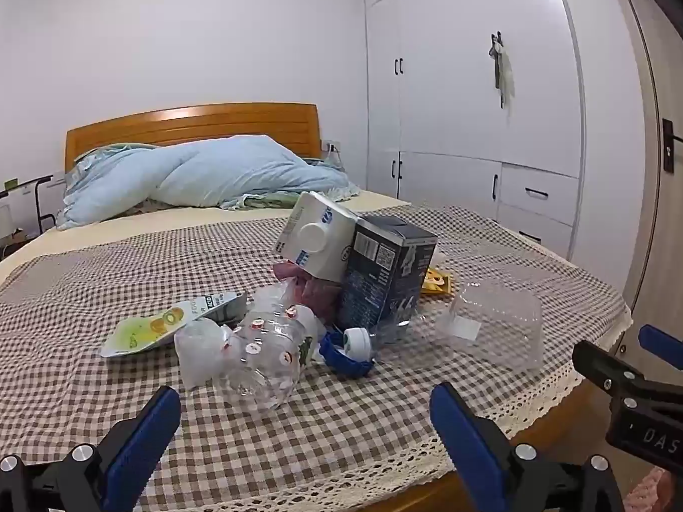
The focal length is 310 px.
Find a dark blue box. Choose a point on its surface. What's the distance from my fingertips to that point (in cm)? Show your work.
Where the fingertips would meet: at (304, 381), depth ≈ 13.1 cm
Dark blue box: at (384, 271), depth ≈ 27.0 cm
Forward = object depth - fingertip depth = 27.0 - 13.1 = 13.9 cm
Right of the fingertips ≈ 7.2 cm
Down from the fingertips ≈ -6.2 cm
Distance = √(forward² + right² + down²) = √(13.9² + 7.2² + (-6.2)²) = 16.8 cm
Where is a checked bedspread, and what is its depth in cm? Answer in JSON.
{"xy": [58, 366], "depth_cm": 26.3}
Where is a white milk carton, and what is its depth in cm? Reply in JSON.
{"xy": [316, 240], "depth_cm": 28.3}
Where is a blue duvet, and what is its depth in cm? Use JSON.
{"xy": [203, 175], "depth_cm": 117.9}
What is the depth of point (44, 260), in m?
0.680
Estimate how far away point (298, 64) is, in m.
1.767
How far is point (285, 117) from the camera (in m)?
1.866
